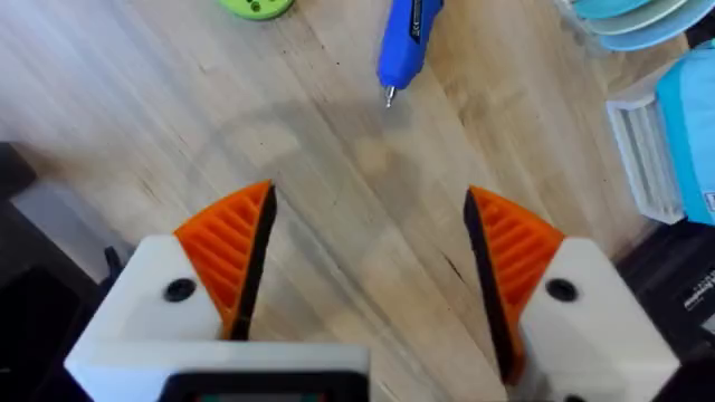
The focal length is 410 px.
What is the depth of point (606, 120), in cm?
53.9
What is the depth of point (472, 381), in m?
0.602
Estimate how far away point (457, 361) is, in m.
0.587
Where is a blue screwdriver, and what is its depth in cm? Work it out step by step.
Pixel: (398, 60)
Edges: (383, 43), (424, 57)
Span in the image = sqrt((424 - 383)^2 + (57 - 43)^2) = 43 px
True span: about 4.5 cm
Distance from the camera = focal length * true span / span in the image = 410 * 4.5 / 43 = 42.9 cm
